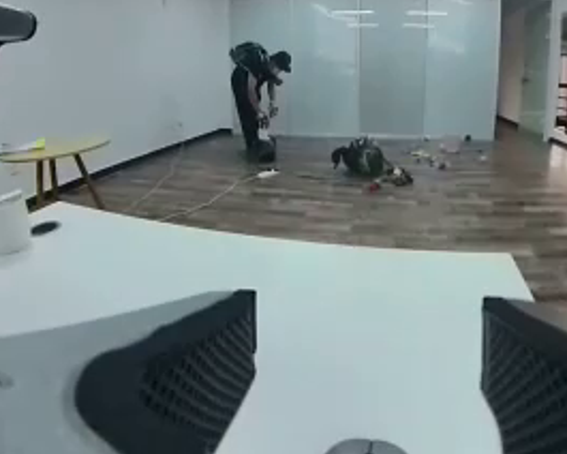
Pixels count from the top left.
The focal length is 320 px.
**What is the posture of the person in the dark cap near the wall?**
Standing, bent forward

**depth of the surface at (210, 185)
Answer in a sentence.**
The depth is 2.87 m.

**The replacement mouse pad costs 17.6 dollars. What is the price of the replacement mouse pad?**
17.6 dollars

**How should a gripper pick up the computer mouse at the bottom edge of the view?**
Grip it gently by its two sides and lift it straight up, without pressing the buttons.

**What's farther from the viewpoint: the surface at (232, 247) or the surface at (476, 71)? Tell me briefly.**
the surface at (476, 71)

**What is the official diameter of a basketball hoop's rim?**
18 inches (about 46 cm)

**between the surface at (202, 48) and the white tabletop @ (311, 283) which is further from camera
Answer in a sentence.**
The surface at (202, 48) lies farther out.

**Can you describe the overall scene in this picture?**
A white tabletop fills the foreground, with two dark, ridged gripper fingers at the bottom. Beyond it is a room with a wood-look floor, pale walls and glass panels, where a person in dark clothes bends over near a dark bundle and scattered small items. A small round table with angled legs stands on the left.

**Compute the depth of the surface at (458, 360) in camera coordinates. Tell me briefly.**
Roughly 0.25 m.

